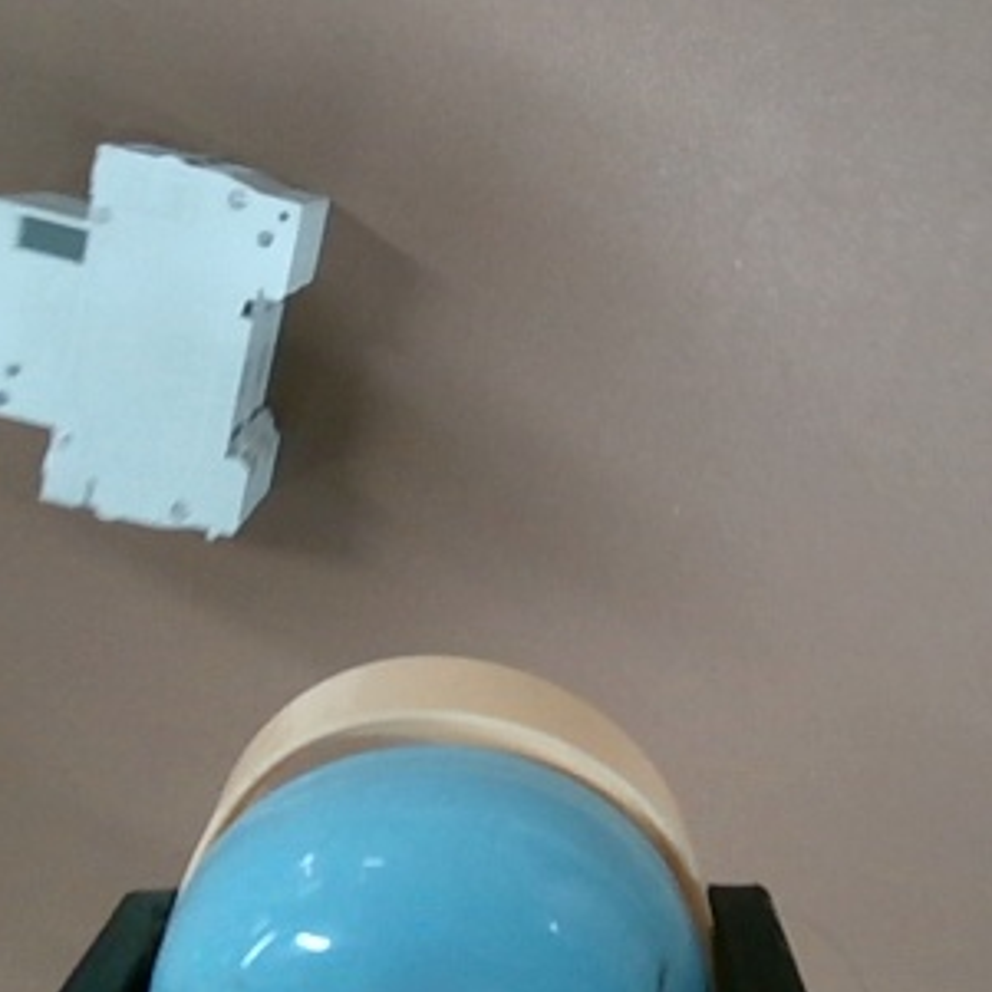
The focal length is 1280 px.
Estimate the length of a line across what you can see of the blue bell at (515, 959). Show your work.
True span ≈ 5.6 cm
Edge pixels: (159, 959), (710, 959)
Apparent span = 710 − 159 = 551 px
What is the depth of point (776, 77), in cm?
28.3
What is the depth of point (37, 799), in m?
0.329
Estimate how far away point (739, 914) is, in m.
0.145
